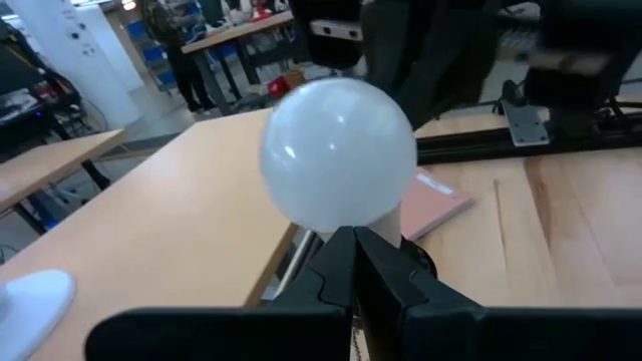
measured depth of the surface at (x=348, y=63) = 23.4 centimeters.
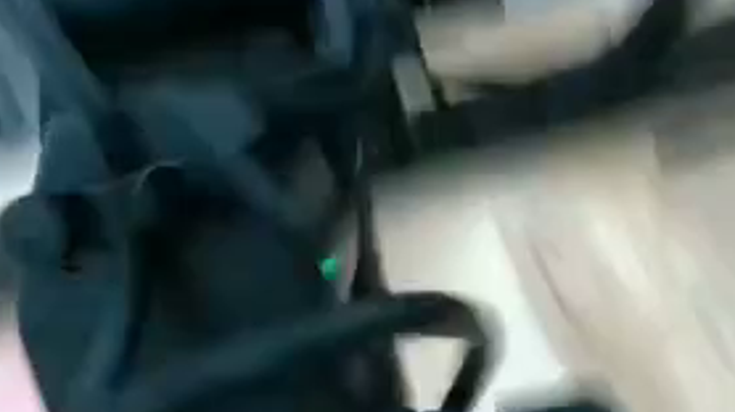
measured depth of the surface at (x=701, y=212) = 49.0 centimeters.
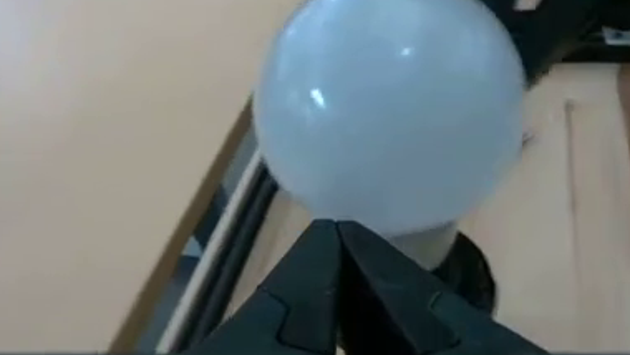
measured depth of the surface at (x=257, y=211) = 46.6 centimeters.
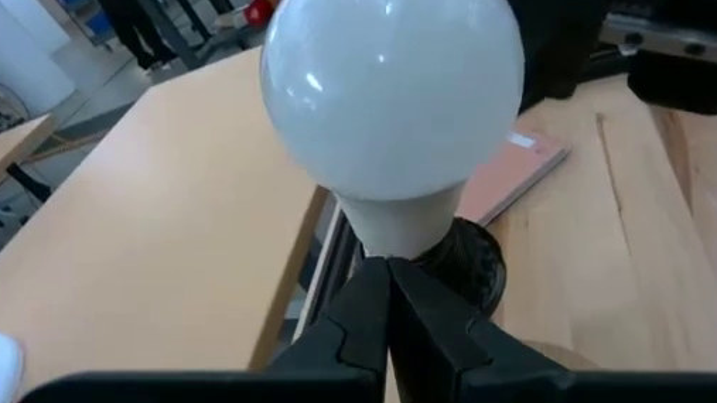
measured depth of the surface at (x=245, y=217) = 59.0 centimeters.
